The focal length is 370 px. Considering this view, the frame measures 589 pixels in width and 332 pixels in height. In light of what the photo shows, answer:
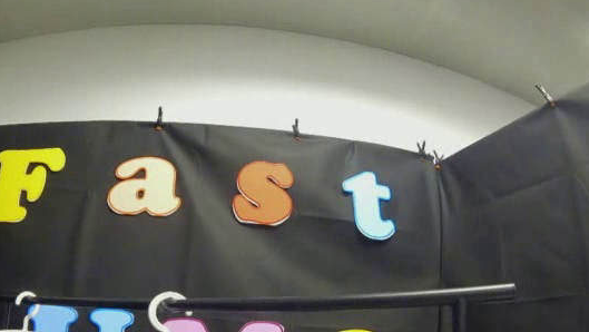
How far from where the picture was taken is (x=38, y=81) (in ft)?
4.996

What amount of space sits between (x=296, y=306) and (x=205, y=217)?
0.752 meters

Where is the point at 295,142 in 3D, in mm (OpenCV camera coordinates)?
(8, -106, 1386)

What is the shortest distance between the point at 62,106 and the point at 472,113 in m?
2.664

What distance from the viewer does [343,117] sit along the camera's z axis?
1.917m

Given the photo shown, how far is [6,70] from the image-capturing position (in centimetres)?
152.8

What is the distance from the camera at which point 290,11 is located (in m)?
2.249

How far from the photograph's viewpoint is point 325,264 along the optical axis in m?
1.092

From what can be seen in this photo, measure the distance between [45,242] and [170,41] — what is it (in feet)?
5.216

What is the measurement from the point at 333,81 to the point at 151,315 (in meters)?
1.939

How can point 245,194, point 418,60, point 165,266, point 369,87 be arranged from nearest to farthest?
1. point 165,266
2. point 245,194
3. point 369,87
4. point 418,60

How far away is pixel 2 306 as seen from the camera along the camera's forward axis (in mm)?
692

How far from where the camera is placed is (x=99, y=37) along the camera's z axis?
1.864 meters

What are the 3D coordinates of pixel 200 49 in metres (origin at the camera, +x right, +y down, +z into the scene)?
(-0.491, -0.811, 1.990)

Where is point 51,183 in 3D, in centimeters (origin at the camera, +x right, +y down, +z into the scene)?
(-77.9, 2.1, 97.5)

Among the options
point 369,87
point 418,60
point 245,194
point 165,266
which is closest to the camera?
point 165,266

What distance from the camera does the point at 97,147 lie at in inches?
43.71

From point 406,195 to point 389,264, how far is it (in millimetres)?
360

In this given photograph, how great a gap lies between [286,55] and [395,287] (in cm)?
166.5

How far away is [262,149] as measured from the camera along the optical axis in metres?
1.307

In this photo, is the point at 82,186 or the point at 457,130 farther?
the point at 457,130

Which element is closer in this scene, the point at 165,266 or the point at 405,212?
the point at 165,266

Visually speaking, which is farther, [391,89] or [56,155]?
[391,89]
